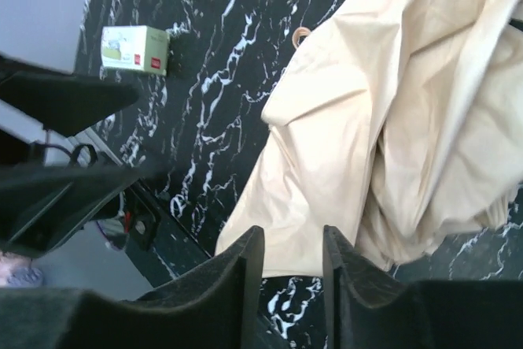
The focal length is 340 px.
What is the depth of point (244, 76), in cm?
38.1
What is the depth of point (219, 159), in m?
0.414
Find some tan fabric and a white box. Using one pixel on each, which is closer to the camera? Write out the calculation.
Tan fabric: at (421, 66), depth ≈ 17.5 cm
White box: at (134, 45), depth ≈ 44.0 cm
Depths: 17.5 < 44.0
Closer: tan fabric
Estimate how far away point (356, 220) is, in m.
0.207
